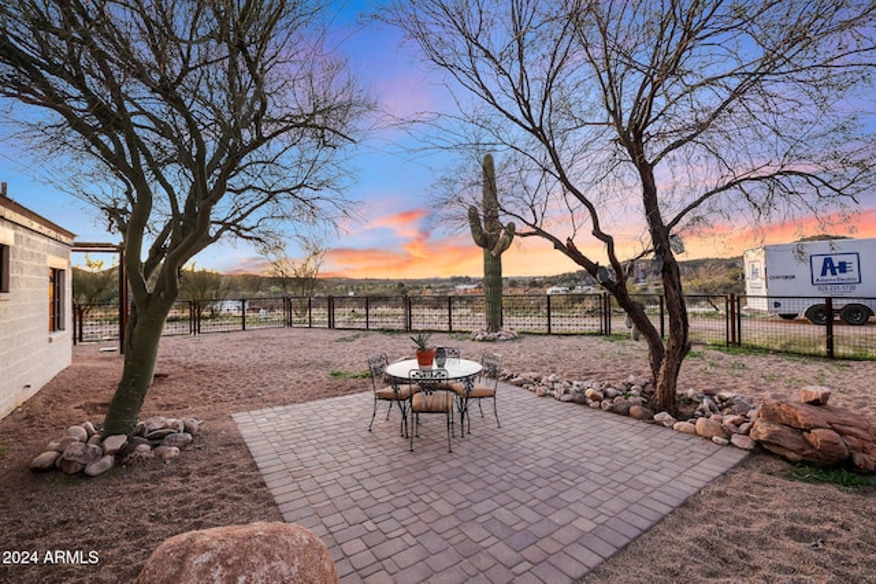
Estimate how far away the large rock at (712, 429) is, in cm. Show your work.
Edges: (695, 428), (730, 434)
Real size ~ 35.3 cm
Size in pixels = sqrt((730 - 695)**2 + (434 - 428)**2) = 36 px
Focal length ~ 390 px
Distance = focal length * real size / size in pixels = 390 * 35.3 / 36 = 382.4 cm
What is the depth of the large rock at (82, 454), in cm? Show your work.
Edges: (63, 450), (101, 456)
Real size ~ 32.4 cm
Size in pixels = sqrt((101 - 63)**2 + (456 - 450)**2) = 38 px
Distance = focal length * real size / size in pixels = 390 * 32.4 / 38 = 332.5 cm
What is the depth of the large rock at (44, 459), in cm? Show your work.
Edges: (31, 469), (59, 452)
Real size ~ 27.9 cm
Size in pixels = sqrt((59 - 31)**2 + (469 - 452)**2) = 33 px
Distance = focal length * real size / size in pixels = 390 * 27.9 / 33 = 329.7 cm
